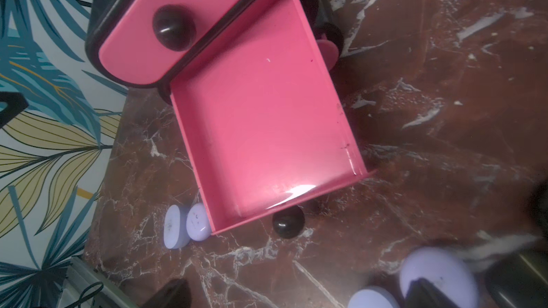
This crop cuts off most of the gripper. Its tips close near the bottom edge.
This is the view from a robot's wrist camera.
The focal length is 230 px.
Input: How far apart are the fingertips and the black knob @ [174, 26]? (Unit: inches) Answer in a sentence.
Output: The gap from the gripper tips to the black knob @ [174, 26] is around 7.3 in.
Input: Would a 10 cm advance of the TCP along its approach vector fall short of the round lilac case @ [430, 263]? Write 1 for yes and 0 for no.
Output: 0
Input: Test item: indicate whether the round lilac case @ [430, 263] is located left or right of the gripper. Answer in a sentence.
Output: Measured against the claw, the round lilac case @ [430, 263] lies right.
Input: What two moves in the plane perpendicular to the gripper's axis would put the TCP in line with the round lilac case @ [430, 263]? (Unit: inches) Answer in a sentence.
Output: Move the gripper 3.8 in to the right and 2.1 in down.
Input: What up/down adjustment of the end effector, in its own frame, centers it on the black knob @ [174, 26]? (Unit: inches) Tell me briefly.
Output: It's 3.6 in up.
